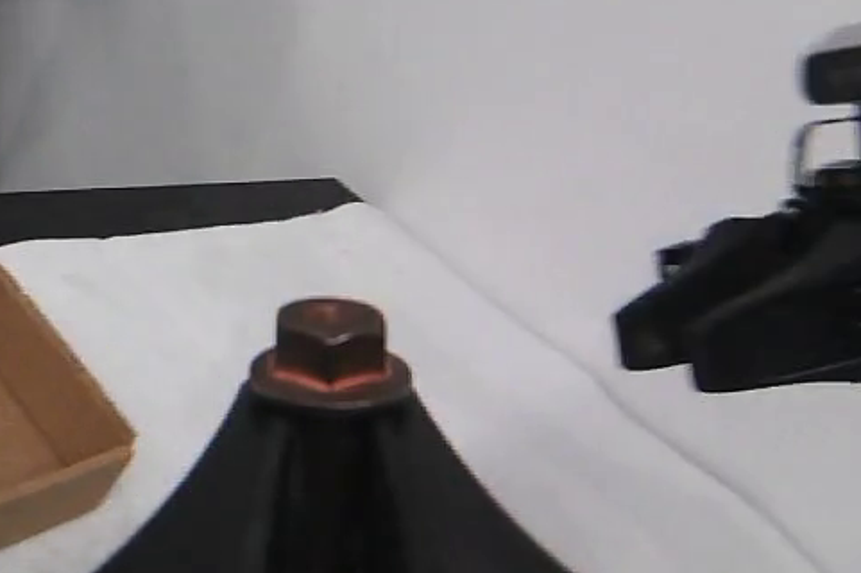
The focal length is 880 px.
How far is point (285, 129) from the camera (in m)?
1.006
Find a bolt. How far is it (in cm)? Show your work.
Location: (332, 341)
Edges: (276, 342), (385, 342)
Apparent span = 385 − 276 = 109 px
True span ≈ 1.3 cm
Distance = focal length × true span / apparent span = 880 × 1.3 / 109 = 10.5 cm
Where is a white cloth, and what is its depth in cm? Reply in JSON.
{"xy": [169, 314], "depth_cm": 59.0}
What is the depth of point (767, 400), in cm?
72.9
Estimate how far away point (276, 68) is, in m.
1.006
